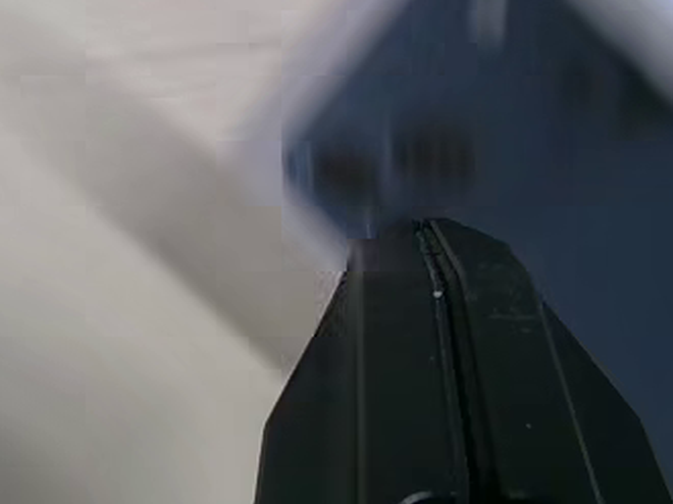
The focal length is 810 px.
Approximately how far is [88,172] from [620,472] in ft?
0.665

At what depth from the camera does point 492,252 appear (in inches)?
3.05

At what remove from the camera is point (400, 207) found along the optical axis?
4.27 inches

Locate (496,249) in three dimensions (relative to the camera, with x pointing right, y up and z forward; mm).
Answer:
(16, 0, 79)

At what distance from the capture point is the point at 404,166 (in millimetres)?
111

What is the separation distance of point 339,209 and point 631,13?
0.142 ft

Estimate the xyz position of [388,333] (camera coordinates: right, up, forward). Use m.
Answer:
(0.004, -0.007, 0.069)

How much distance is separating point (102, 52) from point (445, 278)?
0.784 feet

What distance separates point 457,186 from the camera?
0.362 feet

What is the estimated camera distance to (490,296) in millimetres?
72

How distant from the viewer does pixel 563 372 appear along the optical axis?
66 millimetres

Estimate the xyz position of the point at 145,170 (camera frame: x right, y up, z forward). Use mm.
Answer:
(-59, 26, 248)

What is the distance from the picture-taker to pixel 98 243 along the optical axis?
0.716 ft

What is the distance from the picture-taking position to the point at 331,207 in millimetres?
107

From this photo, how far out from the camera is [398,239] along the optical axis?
8.2 centimetres
